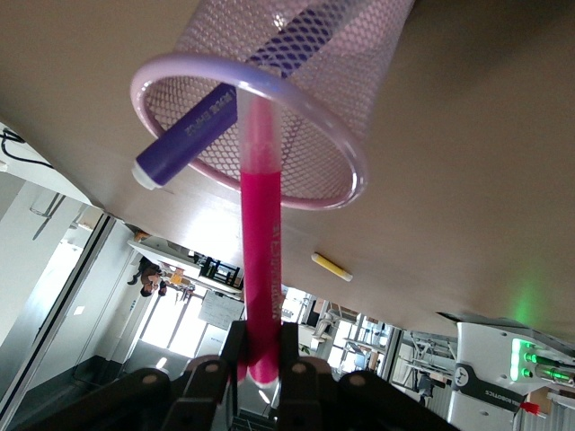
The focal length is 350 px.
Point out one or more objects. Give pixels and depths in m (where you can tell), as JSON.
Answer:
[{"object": "mesh-walled cup", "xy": [310, 54]}, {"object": "magenta pen", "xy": [261, 260], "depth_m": 0.124}, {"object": "dark purple pen", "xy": [220, 112], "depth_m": 0.132}]

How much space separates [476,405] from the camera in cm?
66.7

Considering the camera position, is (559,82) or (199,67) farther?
(559,82)

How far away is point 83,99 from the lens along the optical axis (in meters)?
0.375

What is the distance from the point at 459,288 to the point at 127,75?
1.767 feet

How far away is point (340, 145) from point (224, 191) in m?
0.413

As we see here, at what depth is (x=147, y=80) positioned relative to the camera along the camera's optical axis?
107mm

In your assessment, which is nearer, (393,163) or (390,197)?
(393,163)

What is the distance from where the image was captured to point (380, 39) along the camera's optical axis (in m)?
0.119

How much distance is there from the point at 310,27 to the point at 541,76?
0.127m

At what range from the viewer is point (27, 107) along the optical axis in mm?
459

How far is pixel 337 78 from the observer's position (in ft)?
0.364

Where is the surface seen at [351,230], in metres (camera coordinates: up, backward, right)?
(-0.018, -0.467, 0.083)

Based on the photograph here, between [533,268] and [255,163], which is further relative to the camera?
[533,268]

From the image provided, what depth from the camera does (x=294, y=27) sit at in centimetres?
11.0

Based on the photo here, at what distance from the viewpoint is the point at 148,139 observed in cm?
41.6

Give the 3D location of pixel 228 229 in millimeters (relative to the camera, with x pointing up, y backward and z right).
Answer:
(-26, -728, -128)

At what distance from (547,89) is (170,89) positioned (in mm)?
178
